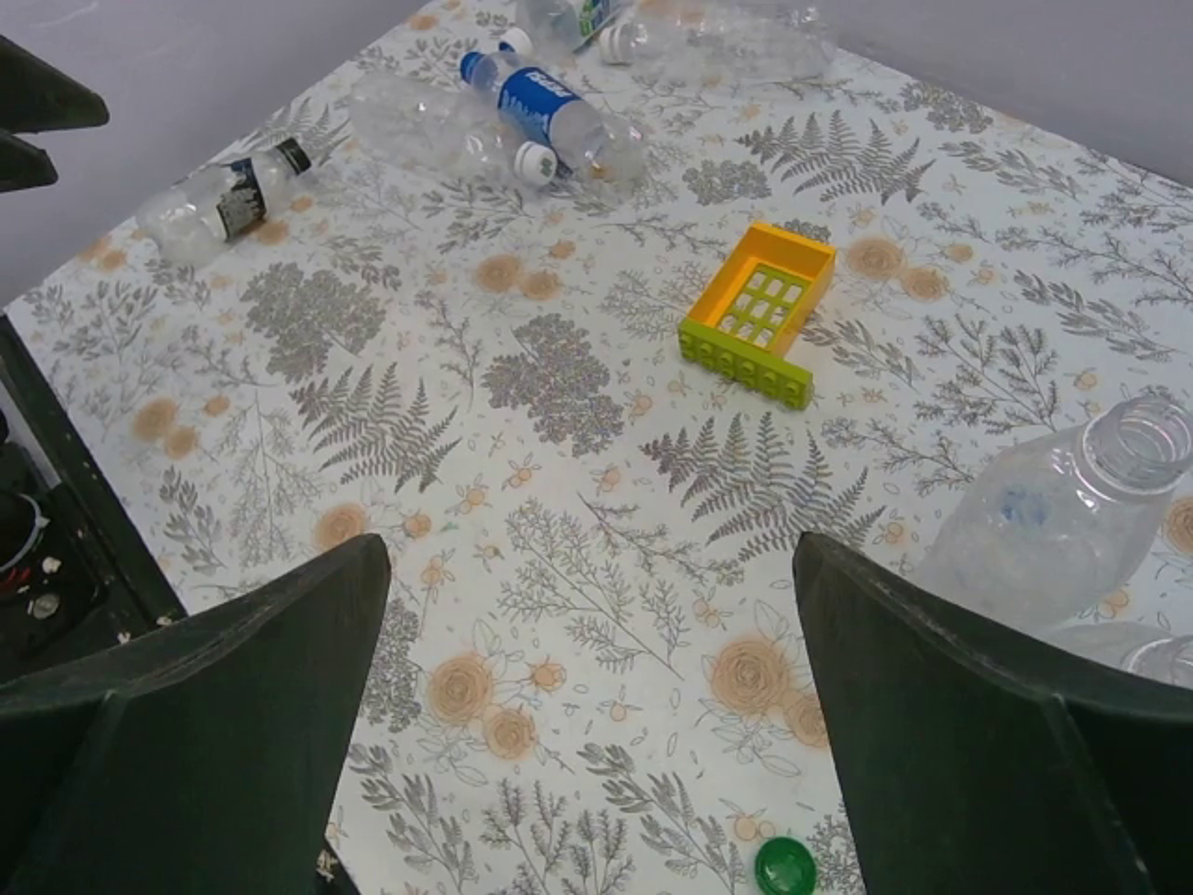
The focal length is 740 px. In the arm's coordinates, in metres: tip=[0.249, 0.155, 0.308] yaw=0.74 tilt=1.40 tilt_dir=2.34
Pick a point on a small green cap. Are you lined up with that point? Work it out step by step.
Small green cap: at (785, 867)
Going straight down, the gripper lands at: (694, 757)
Gap right in the picture ≈ 0.043 m
Gap up in the picture ≈ -0.053 m
Picture right, in the arm's axes = (cos(yaw), sin(yaw)) = (cos(0.74), sin(0.74)) = (0.738, 0.674)
Picture up, in the arm's axes = (-sin(yaw), cos(yaw)) = (-0.674, 0.738)
Move = gap right · picture right + gap up · picture up = 0.043 · (0.738, 0.674) + (-0.053) · (-0.674, 0.738) = (0.067, -0.010) m
New position = tip + move = (0.249, 0.155) + (0.067, -0.010) = (0.316, 0.145) m
Length of the move = √(0.067² + (-0.010)²) = 0.068 m
Lined up (within 0.02 m)? 0.068 ≥ 0.02, so no
